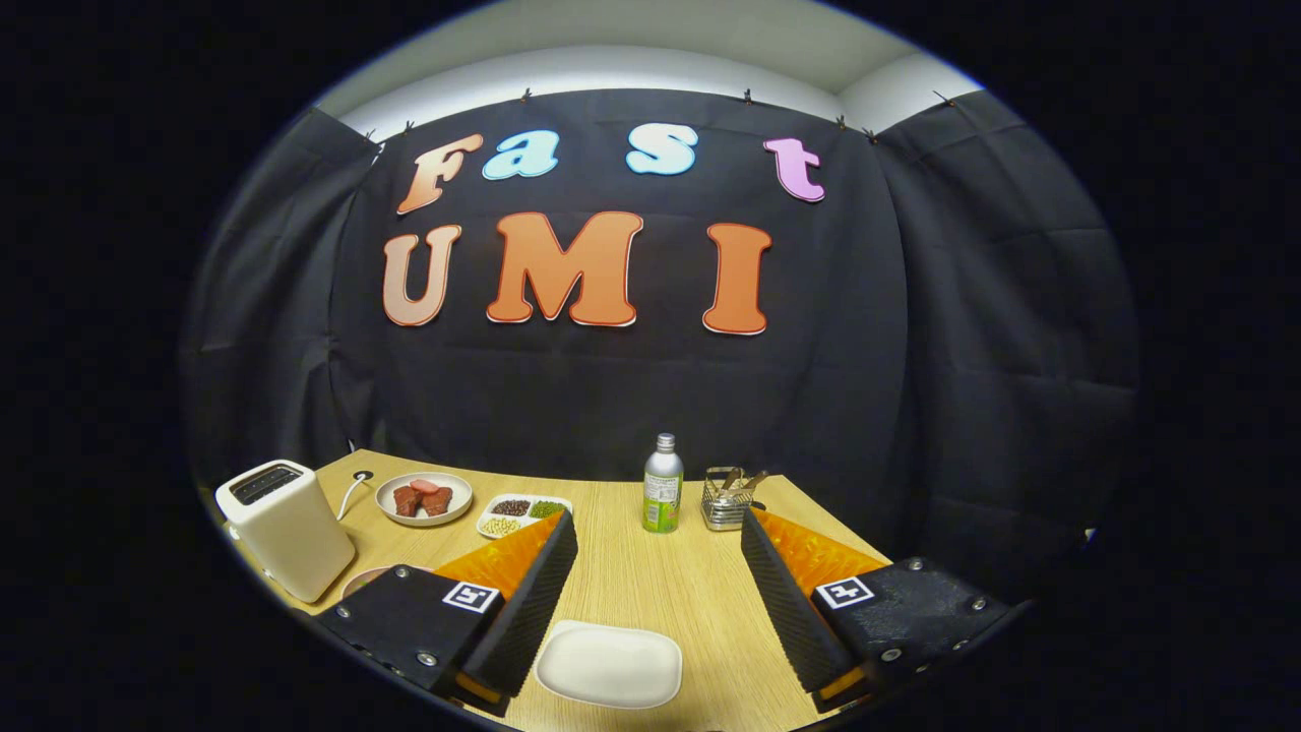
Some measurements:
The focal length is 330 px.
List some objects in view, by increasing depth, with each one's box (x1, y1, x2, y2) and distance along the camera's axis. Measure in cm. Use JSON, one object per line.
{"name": "red meat piece", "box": [393, 486, 421, 517], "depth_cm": 44.7}
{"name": "red meat piece", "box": [421, 486, 452, 516], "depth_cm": 47.7}
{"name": "silver green bottle", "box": [641, 433, 684, 533], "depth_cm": 49.0}
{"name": "white round plate", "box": [375, 472, 473, 527], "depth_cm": 52.2}
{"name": "metal wire basket", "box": [701, 467, 757, 531], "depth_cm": 52.4}
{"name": "blue letter", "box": [482, 130, 560, 180], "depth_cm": 66.1}
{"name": "blue letter", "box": [626, 123, 698, 175], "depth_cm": 67.1}
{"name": "pink letter", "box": [763, 138, 824, 202], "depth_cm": 68.3}
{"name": "orange letter", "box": [487, 211, 643, 326], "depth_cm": 71.6}
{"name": "orange letter", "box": [382, 225, 461, 326], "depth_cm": 72.6}
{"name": "orange letter", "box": [702, 224, 771, 336], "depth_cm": 75.6}

